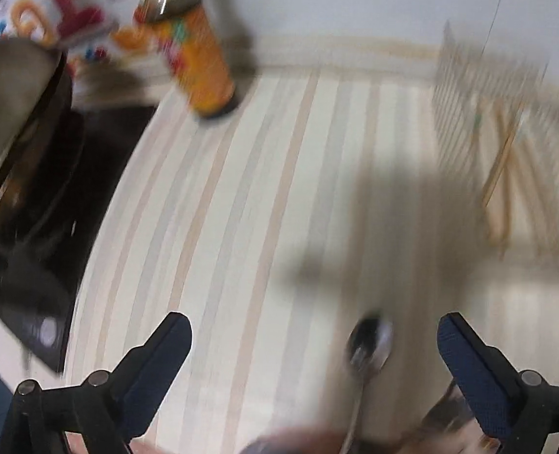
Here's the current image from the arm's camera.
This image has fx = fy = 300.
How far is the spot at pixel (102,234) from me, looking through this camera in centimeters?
31
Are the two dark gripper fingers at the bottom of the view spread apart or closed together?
The two gripper fingers are spread apart.
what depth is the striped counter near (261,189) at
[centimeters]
30
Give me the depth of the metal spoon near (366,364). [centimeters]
22
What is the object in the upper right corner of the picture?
It is a white wire basket or rack with some thin, stick-like items in it.
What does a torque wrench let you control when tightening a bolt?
It lets you control how much twisting force is applied to the bolt.
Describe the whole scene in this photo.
A gripper's dark fingers reach over a pale surface with beige and grey stripes, where a metal utensil lies near the bottom. A colourful container stands near the back, with a glossy black surface and a dark pan on the left and a white wire holder on the right.
